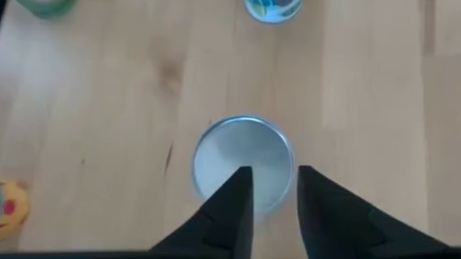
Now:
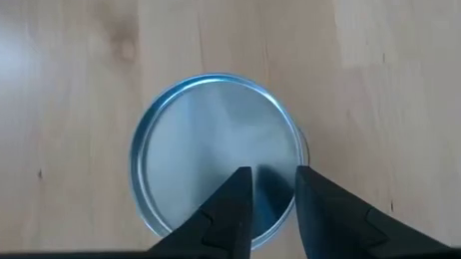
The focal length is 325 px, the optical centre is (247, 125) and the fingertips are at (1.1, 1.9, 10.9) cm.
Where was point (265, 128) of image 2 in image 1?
[276, 153]
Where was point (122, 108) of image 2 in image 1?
[160, 126]
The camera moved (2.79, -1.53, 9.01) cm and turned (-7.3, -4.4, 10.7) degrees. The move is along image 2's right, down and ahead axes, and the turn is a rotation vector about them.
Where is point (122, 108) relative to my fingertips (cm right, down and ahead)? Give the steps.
Same point in image 1: (160, 126)
Lens distortion: small
With the camera's turn undone = (160, 126) rotated by (7.3, 4.4, -10.7) degrees = (184, 99)
Shift in x = 184 - 122 = 62 px
Pixels from centre = 184 - 247 = -63 px
Depth = (focal length · move right - pixels from centre · move ahead) / shift = (325 · 2.79 - (-63) · 9.01) / 62 = (906.75 - (-567.63)) / 62 = 1474.38 / 62 = 23.8 cm
Right of the camera = (x - centre x) · depth / focal length = (122 - 247) · 23.8 / 325 = -9.2 cm
Down from the camera = (y - centre y) · depth / focal length = (108 - 125) · 23.8 / 325 = -1.2 cm
From the fingertips = (right, down, depth) - fingertips = (-9.2, -1.2, 23.8) - (1.1, 1.9, 10.9) = (-10.3, -3.1, 12.9) cm
If I closed now, would that point be between the fingertips? no
